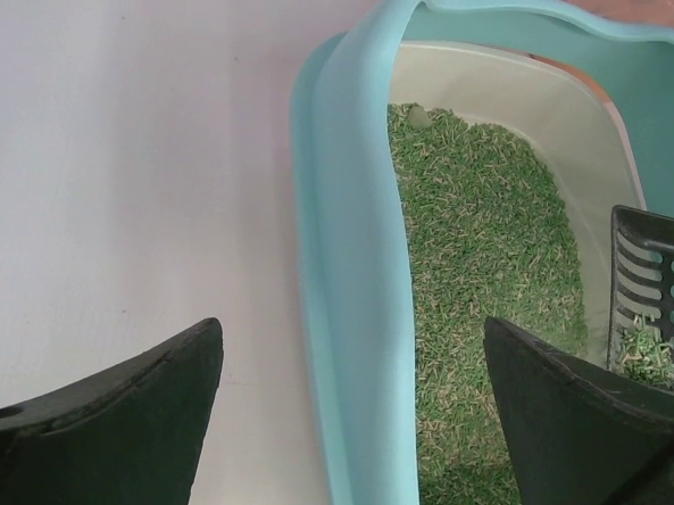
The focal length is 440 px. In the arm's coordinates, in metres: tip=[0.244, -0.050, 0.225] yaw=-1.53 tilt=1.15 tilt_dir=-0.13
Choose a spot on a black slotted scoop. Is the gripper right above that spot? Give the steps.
Black slotted scoop: at (665, 278)
Spot straight below the gripper: (260, 360)
Offset right in the image ≈ 0.207 m
Offset up in the image ≈ 0.039 m
Image right, in the arm's axes = (cos(yaw), sin(yaw)) = (cos(-1.53), sin(-1.53)) = (0.041, -0.999)
Image up, in the arm's axes = (-sin(yaw), cos(yaw)) = (0.999, 0.041)
Move = offset right · image right + offset up · image up = 0.207 · (0.041, -0.999) + 0.039 · (0.999, 0.041) = (0.047, -0.205) m
Target = tip + move = (0.244, -0.050) + (0.047, -0.205) = (0.291, -0.255) m
Length of the move = √(0.047² + (-0.205)²) = 0.210 m
Lined up (within 0.02 m)? 0.210 ≥ 0.02, so no
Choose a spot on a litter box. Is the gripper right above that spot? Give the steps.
Litter box: at (448, 65)
Spot straight below the gripper: (260, 360)
Offset right in the image ≈ 0.135 m
Offset up in the image ≈ 0.242 m
Image right, in the arm's axes = (cos(yaw), sin(yaw)) = (cos(-1.53), sin(-1.53)) = (0.041, -0.999)
Image up, in the arm's axes = (-sin(yaw), cos(yaw)) = (0.999, 0.041)
Move = offset right · image right + offset up · image up = 0.135 · (0.041, -0.999) + 0.242 · (0.999, 0.041) = (0.247, -0.125) m
Target = tip + move = (0.244, -0.050) + (0.247, -0.125) = (0.491, -0.175) m
Length of the move = √(0.247² + (-0.125)²) = 0.277 m
Lined up (within 0.02 m)? 0.277 ≥ 0.02, so no
